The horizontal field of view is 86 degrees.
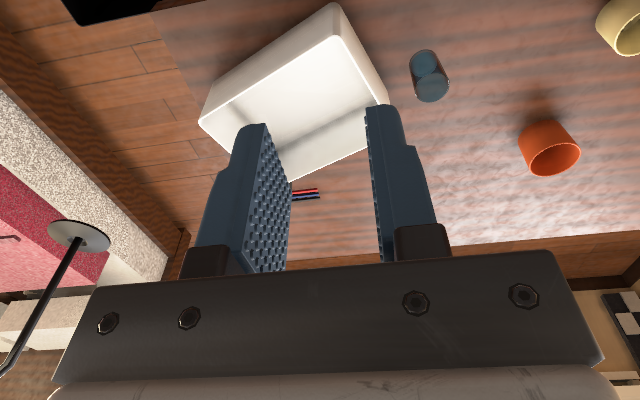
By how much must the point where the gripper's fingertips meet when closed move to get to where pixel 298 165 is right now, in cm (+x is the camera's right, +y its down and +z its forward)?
(-4.8, -5.8, 62.4)

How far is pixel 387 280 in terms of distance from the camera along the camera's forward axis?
65 millimetres

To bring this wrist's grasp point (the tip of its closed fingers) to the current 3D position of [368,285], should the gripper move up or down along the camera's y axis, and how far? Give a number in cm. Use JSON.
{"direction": "down", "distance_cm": 3.3}

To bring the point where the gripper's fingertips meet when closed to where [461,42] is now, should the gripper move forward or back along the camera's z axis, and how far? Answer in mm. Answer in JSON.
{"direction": "forward", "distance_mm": 510}

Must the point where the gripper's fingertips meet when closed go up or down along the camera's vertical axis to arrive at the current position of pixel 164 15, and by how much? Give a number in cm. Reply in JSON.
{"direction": "up", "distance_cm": 30.9}

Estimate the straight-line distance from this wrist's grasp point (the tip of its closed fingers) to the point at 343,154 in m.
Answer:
0.564

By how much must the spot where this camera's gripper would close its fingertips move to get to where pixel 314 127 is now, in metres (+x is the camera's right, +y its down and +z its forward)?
(-0.014, -0.148, 0.657)

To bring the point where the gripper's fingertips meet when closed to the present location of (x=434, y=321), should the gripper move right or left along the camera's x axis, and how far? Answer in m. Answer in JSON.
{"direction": "right", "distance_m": 0.018}

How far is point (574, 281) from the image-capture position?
2.906 meters

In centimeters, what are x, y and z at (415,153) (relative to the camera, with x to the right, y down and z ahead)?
(2.6, -1.3, 9.5)

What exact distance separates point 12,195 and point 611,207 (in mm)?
2031

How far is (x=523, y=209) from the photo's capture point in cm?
100.8

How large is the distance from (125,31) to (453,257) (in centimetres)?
171.1

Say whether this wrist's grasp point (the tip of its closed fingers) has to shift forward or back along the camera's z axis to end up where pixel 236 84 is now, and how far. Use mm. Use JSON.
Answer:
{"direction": "forward", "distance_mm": 482}

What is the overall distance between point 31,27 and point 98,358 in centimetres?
188.4

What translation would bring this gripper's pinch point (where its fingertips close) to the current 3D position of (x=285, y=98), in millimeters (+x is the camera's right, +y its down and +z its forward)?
(-74, -198, 600)

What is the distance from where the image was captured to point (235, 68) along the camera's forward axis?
66.9 cm

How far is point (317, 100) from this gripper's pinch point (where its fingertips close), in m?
0.633

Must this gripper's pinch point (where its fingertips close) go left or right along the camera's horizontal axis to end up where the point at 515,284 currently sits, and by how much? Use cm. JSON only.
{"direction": "right", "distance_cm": 3.2}

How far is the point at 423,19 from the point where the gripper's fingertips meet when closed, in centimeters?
59.5
